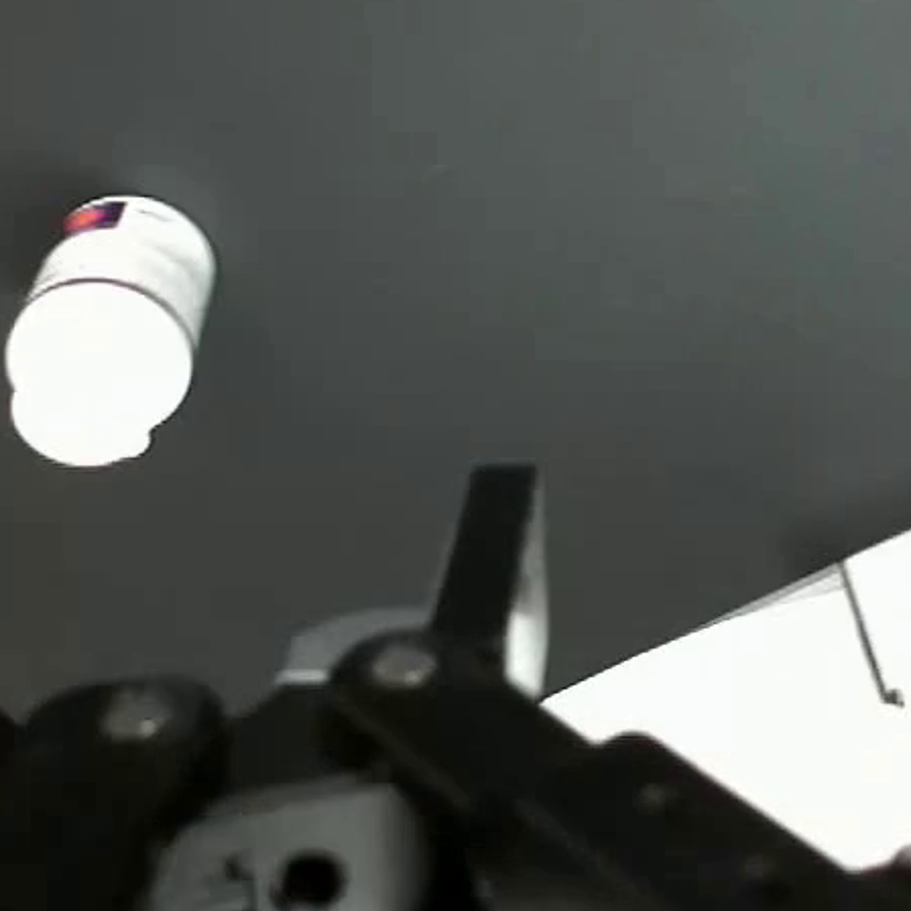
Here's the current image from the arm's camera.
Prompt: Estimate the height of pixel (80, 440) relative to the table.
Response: About 10.1 cm

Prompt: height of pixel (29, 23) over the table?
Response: About 0.0 cm

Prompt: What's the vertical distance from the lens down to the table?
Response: About 50.1 cm

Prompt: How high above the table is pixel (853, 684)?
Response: About 5.1 cm

